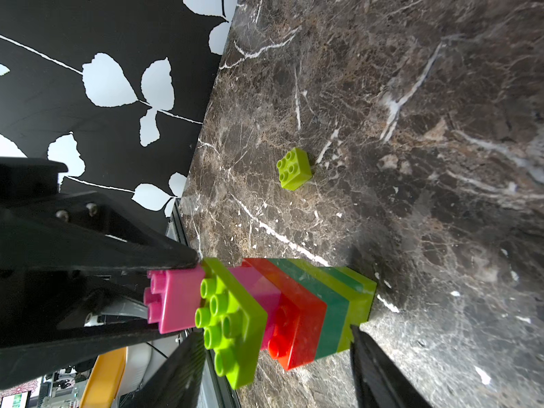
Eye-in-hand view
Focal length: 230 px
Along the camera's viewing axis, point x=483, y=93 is 0.14 m out.
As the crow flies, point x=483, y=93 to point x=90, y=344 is 0.26 m.
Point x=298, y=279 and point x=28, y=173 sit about 0.16 m from each other.
